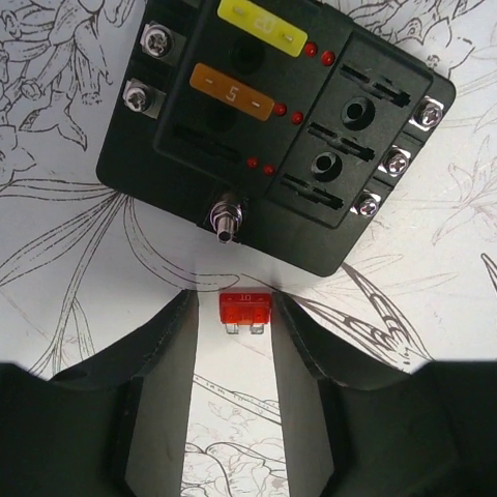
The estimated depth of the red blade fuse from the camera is 15cm.
